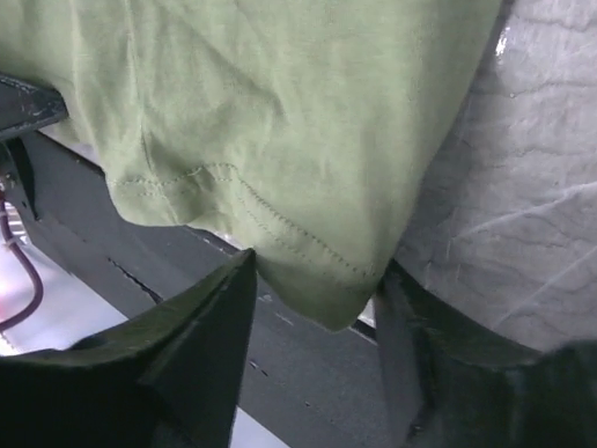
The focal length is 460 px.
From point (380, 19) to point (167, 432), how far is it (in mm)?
88

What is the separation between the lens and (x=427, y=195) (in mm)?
126

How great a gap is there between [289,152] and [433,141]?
4.1 cm

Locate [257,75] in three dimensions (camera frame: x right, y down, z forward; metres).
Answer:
(-0.011, -0.041, 0.126)

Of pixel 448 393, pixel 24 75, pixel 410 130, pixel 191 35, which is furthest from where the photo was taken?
pixel 24 75

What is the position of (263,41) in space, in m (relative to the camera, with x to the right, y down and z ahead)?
(-0.009, -0.048, 0.118)

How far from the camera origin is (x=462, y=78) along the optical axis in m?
0.10

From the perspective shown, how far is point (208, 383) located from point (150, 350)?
2.9 centimetres

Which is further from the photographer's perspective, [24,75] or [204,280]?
[24,75]

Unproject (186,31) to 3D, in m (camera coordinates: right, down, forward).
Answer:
(-0.032, -0.056, 0.132)

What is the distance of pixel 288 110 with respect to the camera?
0.401 feet

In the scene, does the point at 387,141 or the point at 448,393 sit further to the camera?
the point at 387,141

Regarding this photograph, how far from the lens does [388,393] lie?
0.12 meters

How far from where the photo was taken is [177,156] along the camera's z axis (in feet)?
0.51

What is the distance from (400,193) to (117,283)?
257mm

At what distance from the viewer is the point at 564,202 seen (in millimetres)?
101

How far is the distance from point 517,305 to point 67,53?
0.668 feet

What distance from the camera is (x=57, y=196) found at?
0.32 meters

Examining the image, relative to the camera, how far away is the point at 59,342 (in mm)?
528

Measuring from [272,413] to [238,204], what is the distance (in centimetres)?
15.4

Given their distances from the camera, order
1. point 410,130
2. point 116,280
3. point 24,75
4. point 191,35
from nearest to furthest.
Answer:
1. point 410,130
2. point 191,35
3. point 24,75
4. point 116,280

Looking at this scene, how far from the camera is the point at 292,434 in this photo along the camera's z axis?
9.93 inches

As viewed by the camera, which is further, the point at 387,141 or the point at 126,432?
the point at 387,141
